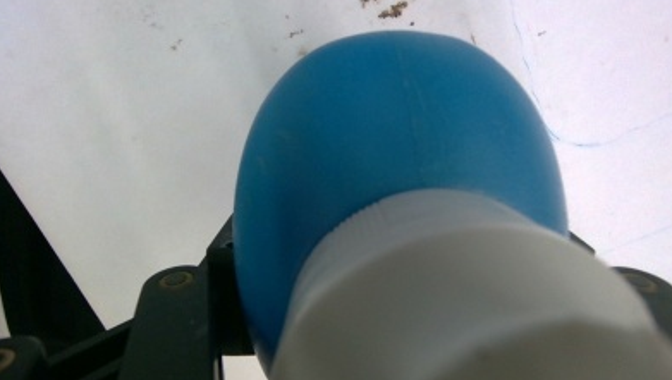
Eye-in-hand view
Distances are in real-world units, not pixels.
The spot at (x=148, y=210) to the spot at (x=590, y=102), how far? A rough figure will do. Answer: They're about 27 centimetres apart.
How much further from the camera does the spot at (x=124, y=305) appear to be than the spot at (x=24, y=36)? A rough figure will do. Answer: It's 4 centimetres deeper.
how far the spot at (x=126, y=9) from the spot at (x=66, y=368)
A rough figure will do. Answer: About 19 centimetres apart.
